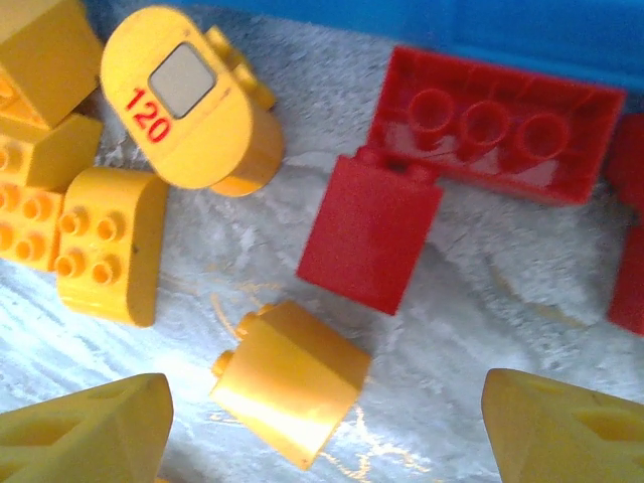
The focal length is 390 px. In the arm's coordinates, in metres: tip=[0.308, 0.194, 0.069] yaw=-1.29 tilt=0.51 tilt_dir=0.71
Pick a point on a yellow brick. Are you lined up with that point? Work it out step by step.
Yellow brick: at (287, 397)
Spot straight below the gripper: (350, 354)
Gap right in the image ≈ -0.018 m
Gap up in the image ≈ -0.011 m
Image right, in the arm's axes = (cos(yaw), sin(yaw)) = (cos(-1.29), sin(-1.29)) = (0.277, -0.961)
Image up, in the arm's axes = (-sin(yaw), cos(yaw)) = (0.961, 0.277)
Move = gap right × image right + gap up × image up = -0.018 × (0.277, -0.961) + (-0.011) × (0.961, 0.277) = (-0.016, 0.014) m
Goal = tip + move = (0.308, 0.194) + (-0.016, 0.014) = (0.292, 0.208) m
Length of the move = √((-0.016)² + 0.014²) = 0.021 m
Lined up (within 0.02 m)? 0.021 ≥ 0.02, so no
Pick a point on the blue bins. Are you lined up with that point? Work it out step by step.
Blue bins: at (403, 20)
Spot straight below the gripper: (350, 354)
Gap right in the image ≈ 0.020 m
Gap up in the image ≈ 0.093 m
Image right, in the arm's axes = (cos(yaw), sin(yaw)) = (cos(-1.29), sin(-1.29)) = (0.277, -0.961)
Image up, in the arm's axes = (-sin(yaw), cos(yaw)) = (0.961, 0.277)
Move = gap right × image right + gap up × image up = 0.020 × (0.277, -0.961) + 0.093 × (0.961, 0.277) = (0.095, 0.007) m
Goal = tip + move = (0.308, 0.194) + (0.095, 0.007) = (0.403, 0.201) m
Length of the move = √(0.095² + 0.007²) = 0.095 m
Lined up (within 0.02 m)? 0.095 ≥ 0.02, so no
